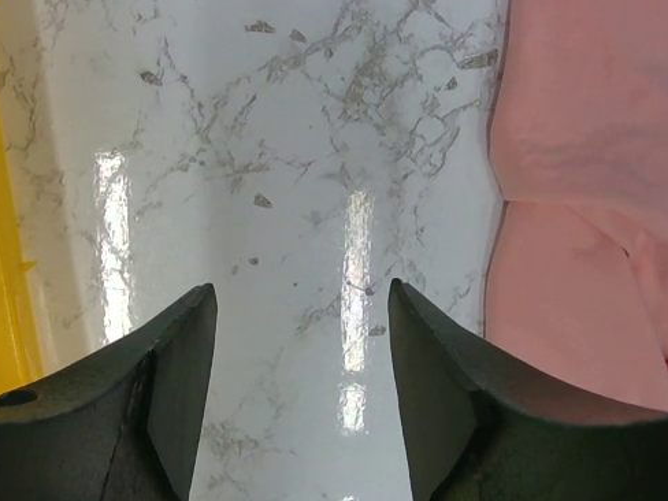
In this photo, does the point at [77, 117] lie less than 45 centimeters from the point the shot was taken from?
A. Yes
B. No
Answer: A
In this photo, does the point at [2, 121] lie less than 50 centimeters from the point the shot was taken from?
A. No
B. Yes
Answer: B
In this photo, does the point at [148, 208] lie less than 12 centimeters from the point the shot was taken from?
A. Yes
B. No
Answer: B
